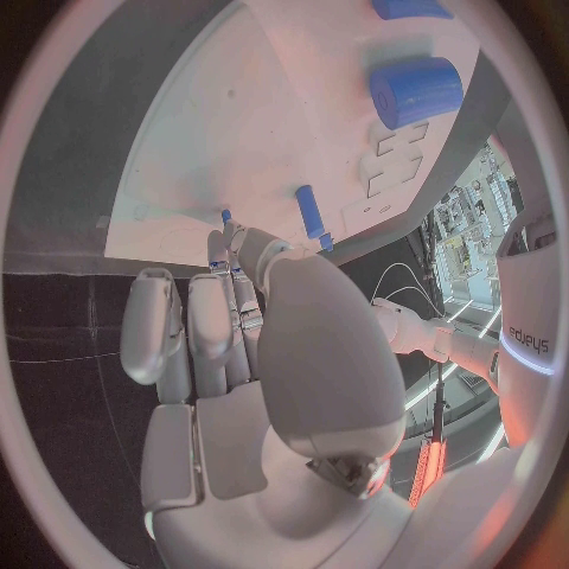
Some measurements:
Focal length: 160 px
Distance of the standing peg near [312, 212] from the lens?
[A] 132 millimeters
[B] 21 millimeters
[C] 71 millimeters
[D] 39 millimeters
[A] 132 millimeters
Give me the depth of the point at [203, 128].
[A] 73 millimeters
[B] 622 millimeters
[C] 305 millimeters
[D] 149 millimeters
[A] 73 millimeters
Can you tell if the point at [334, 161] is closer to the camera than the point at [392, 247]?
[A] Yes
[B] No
[A] Yes
